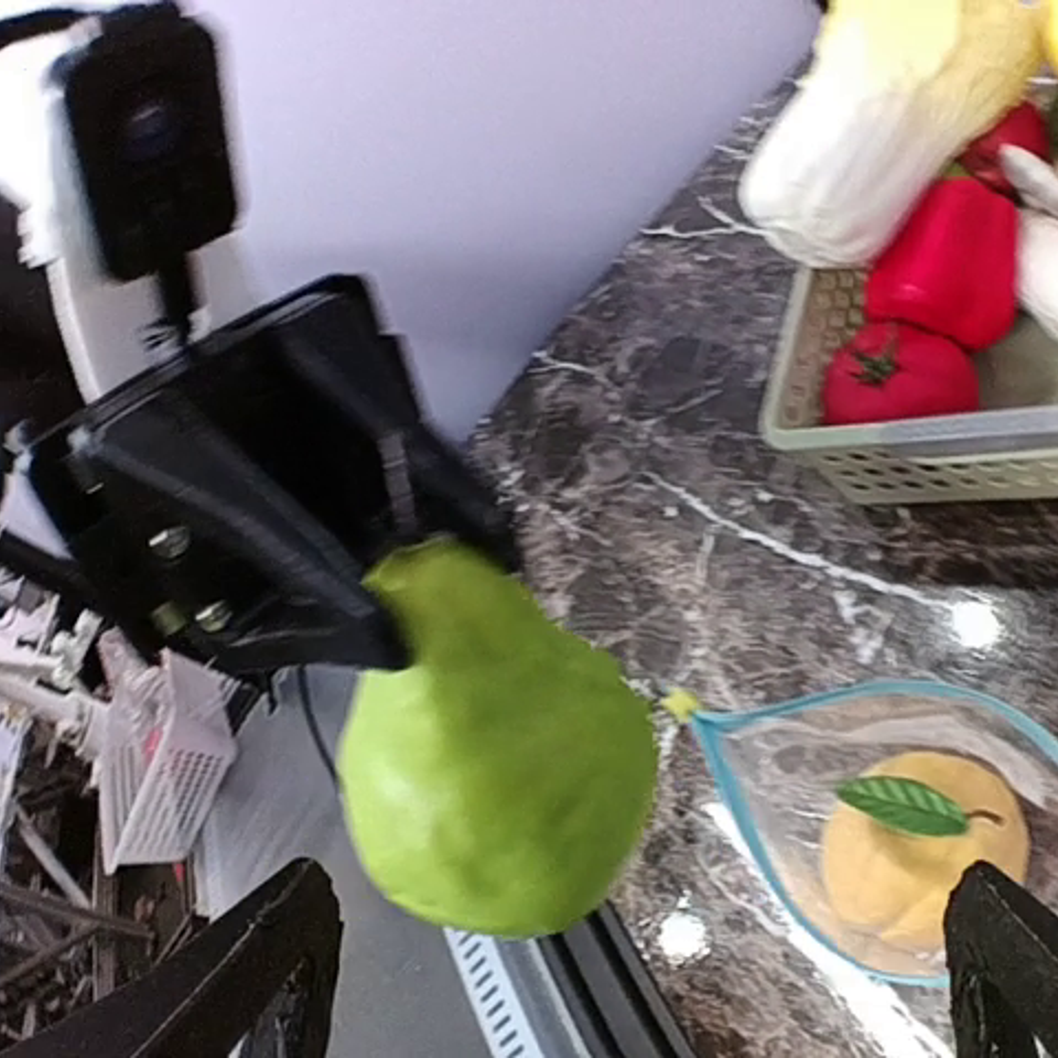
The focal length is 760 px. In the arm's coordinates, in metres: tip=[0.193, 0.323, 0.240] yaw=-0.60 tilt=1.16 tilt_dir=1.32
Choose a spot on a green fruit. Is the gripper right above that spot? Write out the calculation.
Green fruit: pixel (497, 761)
Going straight down, the gripper lands at: (1011, 921)
Error right in the image ≈ -0.032 m
Error up in the image ≈ 0.028 m
Image right, in the arm's axes = (cos(yaw), sin(yaw)) = (cos(-0.60), sin(-0.60)) = (0.825, -0.565)
Image up, in the arm's axes = (-sin(yaw), cos(yaw)) = (0.565, 0.825)
Move = error right × image right + error up × image up = -0.032 × (0.825, -0.565) + 0.028 × (0.565, 0.825) = (-0.011, 0.041) m
Goal = tip + move = (0.193, 0.323) + (-0.011, 0.041) = (0.182, 0.364) m
Distance to move = √((-0.011)² + 0.041²) = 0.042 m
Lined up (within 0.02 m)? 0.042 ≥ 0.02, so no
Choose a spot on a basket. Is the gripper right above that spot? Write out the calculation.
Basket: pixel (1054, 435)
Going straight down, the gripper lands at: (1011, 921)
Error right in the image ≈ 0.069 m
Error up in the image ≈ 0.158 m
Image right, in the arm's axes = (cos(yaw), sin(yaw)) = (cos(-0.60), sin(-0.60)) = (0.825, -0.565)
Image up, in the arm's axes = (-sin(yaw), cos(yaw)) = (0.565, 0.825)
Move = error right × image right + error up × image up = 0.069 × (0.825, -0.565) + 0.158 × (0.565, 0.825) = (0.146, 0.091) m
Goal = tip + move = (0.193, 0.323) + (0.146, 0.091) = (0.339, 0.414) m
Distance to move = √(0.146² + 0.091²) = 0.172 m
Lined up (within 0.02 m)? 0.172 ≥ 0.02, so no
